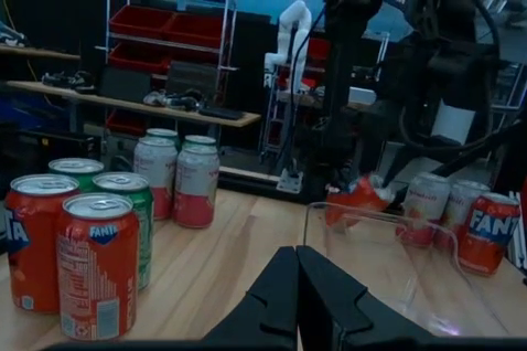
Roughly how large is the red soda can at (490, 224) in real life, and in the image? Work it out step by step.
True size ≈ 12.8 cm
Edges: (475, 272), (501, 194)
Size in pixels = √((501 - 475)² + (272 - 194)²) = 82 px
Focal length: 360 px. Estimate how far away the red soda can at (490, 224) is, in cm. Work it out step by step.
Depth = focal length × true size / size in pixels = 360 × 12.8 / 82 = 56.2 cm
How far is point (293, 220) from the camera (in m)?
0.662
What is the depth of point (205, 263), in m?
0.473
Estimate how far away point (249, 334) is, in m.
0.058
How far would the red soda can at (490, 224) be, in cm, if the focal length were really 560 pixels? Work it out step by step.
Depth = focal length × true size / size in pixels = 560 × 12.8 / 82 = 87.4 cm
